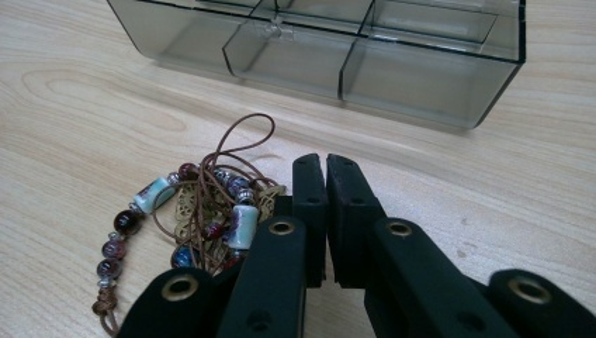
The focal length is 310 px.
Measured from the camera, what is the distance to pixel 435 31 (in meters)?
0.180

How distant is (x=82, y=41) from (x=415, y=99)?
21.7 centimetres

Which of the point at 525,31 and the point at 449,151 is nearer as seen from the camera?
the point at 525,31

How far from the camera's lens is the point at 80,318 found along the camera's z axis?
4.32 inches

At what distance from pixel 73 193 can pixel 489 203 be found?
0.595 feet

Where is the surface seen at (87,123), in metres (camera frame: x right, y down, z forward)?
(-0.113, -0.024, 0.163)

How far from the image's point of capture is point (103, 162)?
0.148 metres

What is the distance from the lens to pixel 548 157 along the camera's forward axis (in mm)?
131

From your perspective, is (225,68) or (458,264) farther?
(225,68)

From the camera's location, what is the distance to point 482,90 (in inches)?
4.44

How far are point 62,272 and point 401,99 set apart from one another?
0.513ft

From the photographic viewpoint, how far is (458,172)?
0.429ft

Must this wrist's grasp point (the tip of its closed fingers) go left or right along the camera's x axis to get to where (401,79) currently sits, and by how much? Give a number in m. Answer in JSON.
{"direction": "right", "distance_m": 0.033}

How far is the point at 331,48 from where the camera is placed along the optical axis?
0.402ft

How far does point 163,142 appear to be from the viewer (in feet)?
0.498

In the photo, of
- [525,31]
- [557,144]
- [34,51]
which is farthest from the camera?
[34,51]

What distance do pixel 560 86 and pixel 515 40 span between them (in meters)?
0.068

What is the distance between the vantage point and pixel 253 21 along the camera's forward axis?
0.124m

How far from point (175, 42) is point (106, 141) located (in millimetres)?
61

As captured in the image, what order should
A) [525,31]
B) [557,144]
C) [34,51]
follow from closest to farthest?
[525,31] < [557,144] < [34,51]

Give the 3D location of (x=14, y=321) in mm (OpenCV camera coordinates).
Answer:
(-103, 56, 111)

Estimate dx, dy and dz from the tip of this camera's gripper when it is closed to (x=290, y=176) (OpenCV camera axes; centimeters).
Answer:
(-1.2, -0.3, 2.3)

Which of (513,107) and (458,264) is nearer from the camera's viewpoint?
(458,264)

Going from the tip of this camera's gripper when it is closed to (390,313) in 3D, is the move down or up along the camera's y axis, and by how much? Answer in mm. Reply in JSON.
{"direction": "down", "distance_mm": 24}

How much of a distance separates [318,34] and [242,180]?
0.210 feet

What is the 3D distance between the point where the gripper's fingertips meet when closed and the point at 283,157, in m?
0.035

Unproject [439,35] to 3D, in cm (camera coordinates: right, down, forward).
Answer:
(8.3, -7.7, 17.7)
